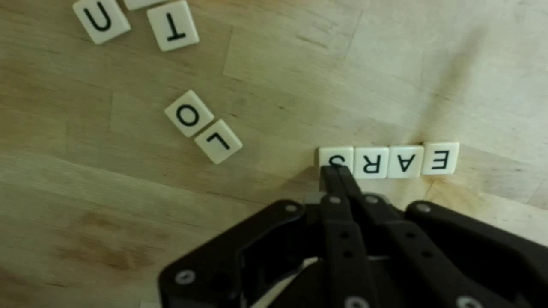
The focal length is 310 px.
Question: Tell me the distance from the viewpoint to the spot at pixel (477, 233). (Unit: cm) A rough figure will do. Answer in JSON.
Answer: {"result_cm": 10}

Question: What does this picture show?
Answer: It shows a black gripper over a wooden surface scattered with cream tiles that have black letters on them.

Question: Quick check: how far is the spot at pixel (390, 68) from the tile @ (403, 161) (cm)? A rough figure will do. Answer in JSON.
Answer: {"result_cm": 5}

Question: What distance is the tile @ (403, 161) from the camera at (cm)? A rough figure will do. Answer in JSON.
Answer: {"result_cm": 17}

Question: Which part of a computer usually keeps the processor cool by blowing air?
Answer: The fan

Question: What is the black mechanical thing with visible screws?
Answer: My gripper

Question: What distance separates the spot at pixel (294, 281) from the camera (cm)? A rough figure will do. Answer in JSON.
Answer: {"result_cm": 9}

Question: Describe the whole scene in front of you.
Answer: I'm looking at a light wooden surface with several cream letter tiles on it, some in a row and others loose or in pairs. My black gripper reaches in from the bottom of the view, with its tip close to the row of tiles.

